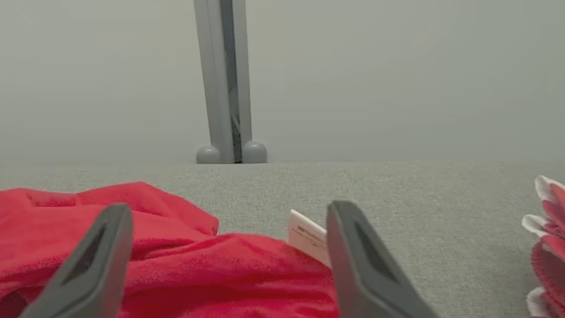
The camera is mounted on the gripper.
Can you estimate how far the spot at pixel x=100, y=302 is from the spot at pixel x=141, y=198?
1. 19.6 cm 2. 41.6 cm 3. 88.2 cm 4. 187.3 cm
1
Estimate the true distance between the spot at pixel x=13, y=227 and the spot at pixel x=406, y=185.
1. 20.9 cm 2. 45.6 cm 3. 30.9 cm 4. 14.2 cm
3
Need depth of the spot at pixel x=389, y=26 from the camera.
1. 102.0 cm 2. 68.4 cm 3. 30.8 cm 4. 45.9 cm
2
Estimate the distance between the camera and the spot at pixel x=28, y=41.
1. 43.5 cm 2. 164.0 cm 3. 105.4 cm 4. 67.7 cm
4
